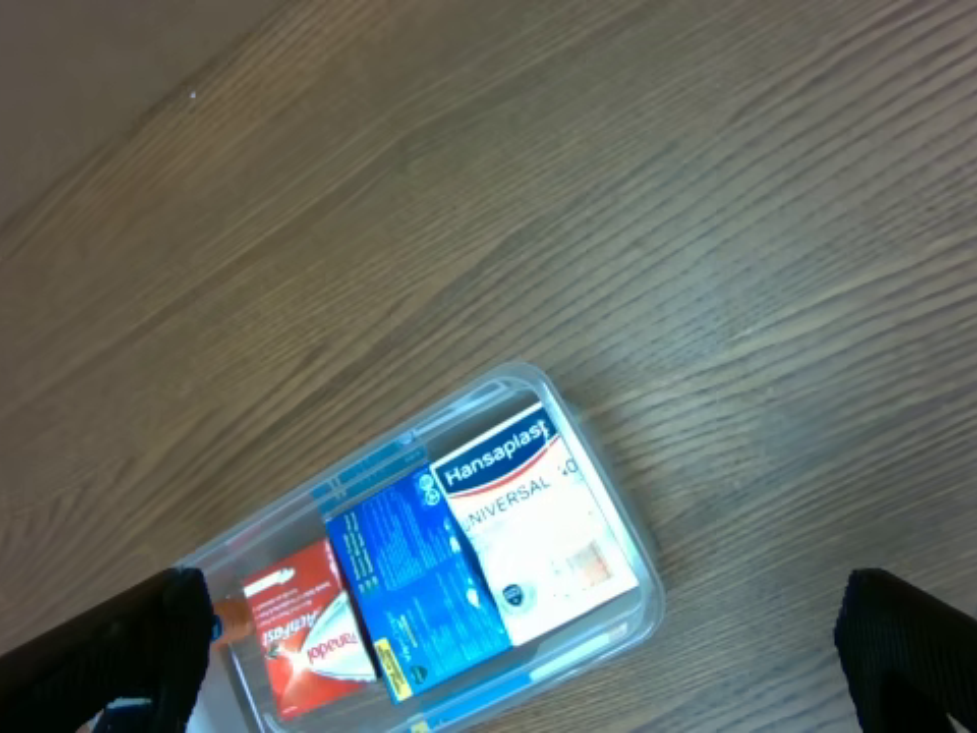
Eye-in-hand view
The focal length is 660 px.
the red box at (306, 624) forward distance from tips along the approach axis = 22.1 cm.
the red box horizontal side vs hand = Left.
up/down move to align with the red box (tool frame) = 23.4 cm down.
